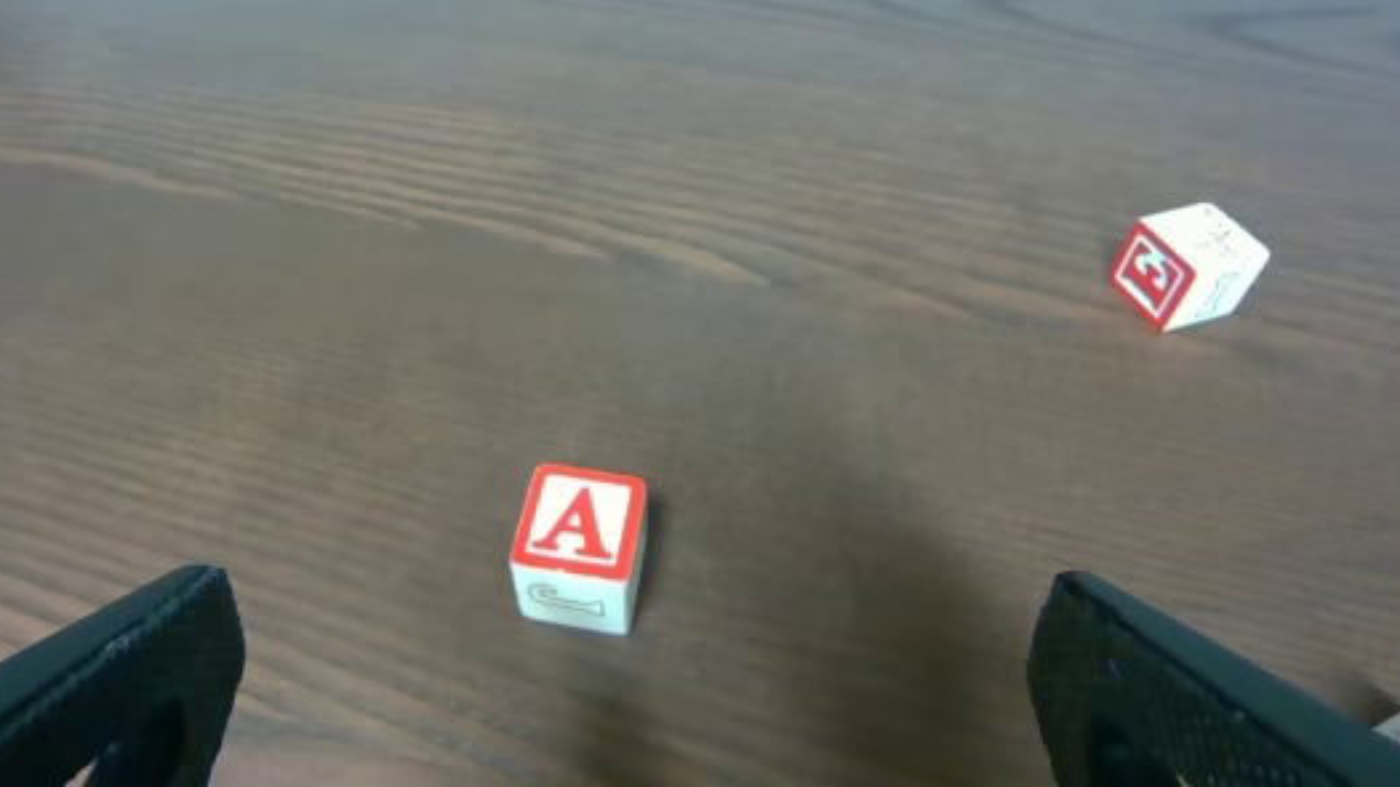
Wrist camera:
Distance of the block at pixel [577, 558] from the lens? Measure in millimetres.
213 mm
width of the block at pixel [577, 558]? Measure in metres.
0.031 m
